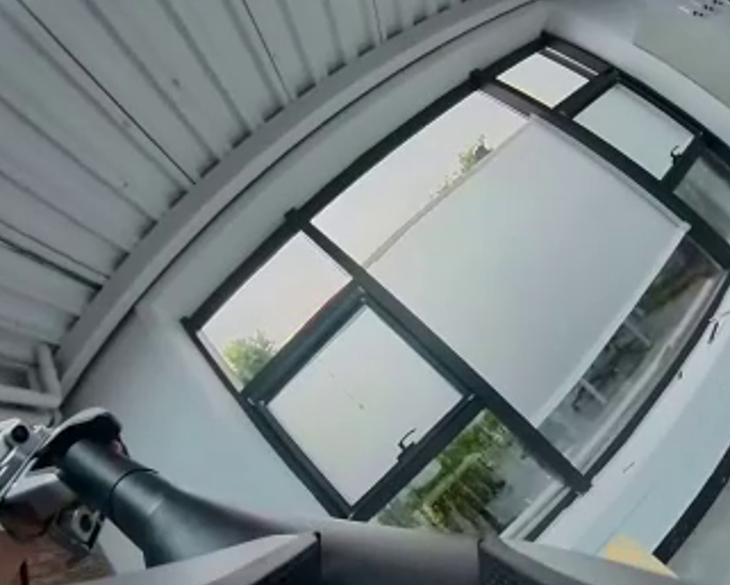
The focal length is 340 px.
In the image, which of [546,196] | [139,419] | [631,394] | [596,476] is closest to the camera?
[596,476]

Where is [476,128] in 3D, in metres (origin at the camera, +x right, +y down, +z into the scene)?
(0.730, -1.136, 2.264)

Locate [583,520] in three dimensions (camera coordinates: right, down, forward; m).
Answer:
(0.883, 0.878, 1.025)

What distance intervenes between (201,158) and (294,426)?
153.8 centimetres

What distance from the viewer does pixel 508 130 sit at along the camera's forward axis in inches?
87.19

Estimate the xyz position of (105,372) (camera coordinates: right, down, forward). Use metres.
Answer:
(-1.528, 0.394, 1.750)

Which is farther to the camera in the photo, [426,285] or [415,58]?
[415,58]

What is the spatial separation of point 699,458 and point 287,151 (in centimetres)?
254.9

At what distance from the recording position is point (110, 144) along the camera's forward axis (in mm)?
1436

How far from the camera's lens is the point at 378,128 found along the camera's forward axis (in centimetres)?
219.2

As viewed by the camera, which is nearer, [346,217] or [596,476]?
[596,476]

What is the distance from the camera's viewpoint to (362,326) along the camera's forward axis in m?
1.792

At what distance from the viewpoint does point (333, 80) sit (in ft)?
6.597

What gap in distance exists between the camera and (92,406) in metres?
1.687

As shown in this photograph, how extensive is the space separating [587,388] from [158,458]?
2.217 m

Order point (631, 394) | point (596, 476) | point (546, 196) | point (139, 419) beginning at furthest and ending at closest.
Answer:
1. point (546, 196)
2. point (139, 419)
3. point (631, 394)
4. point (596, 476)

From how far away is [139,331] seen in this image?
5.875 ft

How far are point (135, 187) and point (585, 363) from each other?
245.5cm

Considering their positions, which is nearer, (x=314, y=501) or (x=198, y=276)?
(x=314, y=501)

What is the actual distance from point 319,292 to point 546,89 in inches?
89.22

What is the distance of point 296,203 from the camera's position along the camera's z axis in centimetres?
213.7

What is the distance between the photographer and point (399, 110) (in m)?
2.194

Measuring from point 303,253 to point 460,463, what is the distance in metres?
1.455
